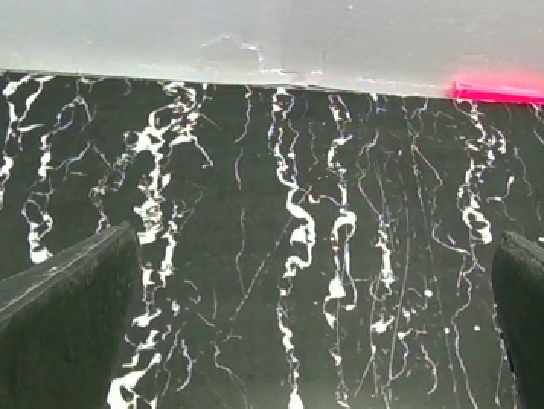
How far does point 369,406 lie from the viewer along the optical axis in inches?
17.67

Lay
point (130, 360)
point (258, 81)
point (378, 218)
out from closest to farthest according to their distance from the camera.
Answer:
point (130, 360) → point (378, 218) → point (258, 81)

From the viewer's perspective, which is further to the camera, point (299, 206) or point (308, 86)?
point (308, 86)

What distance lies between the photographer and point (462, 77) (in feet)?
2.216

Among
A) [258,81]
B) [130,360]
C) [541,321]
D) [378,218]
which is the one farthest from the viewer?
[258,81]

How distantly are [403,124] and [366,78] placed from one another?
7.6 centimetres

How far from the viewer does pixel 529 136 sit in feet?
2.093

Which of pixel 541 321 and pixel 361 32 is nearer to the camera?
pixel 541 321

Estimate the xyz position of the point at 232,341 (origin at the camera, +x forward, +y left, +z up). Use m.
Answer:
(0.476, 0.030, -0.106)

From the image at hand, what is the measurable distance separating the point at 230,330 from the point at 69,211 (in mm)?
184

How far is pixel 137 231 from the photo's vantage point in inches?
21.06

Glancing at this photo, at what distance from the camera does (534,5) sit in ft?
1.986

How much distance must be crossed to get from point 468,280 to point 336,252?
0.120m

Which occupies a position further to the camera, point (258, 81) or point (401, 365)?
point (258, 81)

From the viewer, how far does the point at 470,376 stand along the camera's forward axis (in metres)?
0.466

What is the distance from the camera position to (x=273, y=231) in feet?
1.779

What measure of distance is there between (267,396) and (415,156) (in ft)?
0.953

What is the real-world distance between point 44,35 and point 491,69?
0.497 metres

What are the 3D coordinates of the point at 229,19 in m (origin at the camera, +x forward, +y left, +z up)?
(0.626, 0.044, 0.195)

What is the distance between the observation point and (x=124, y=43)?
2.131 feet

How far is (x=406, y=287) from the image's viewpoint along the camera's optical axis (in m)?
0.513

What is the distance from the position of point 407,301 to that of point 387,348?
0.157ft

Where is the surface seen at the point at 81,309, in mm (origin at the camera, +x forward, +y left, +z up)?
(120, 37, -20)
